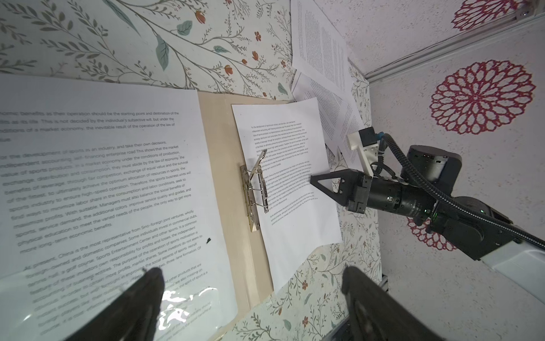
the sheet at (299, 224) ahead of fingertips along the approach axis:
23.4 cm
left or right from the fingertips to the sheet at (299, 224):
right
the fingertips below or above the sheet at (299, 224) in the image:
below
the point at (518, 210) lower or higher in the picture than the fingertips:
higher
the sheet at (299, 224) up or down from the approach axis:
down
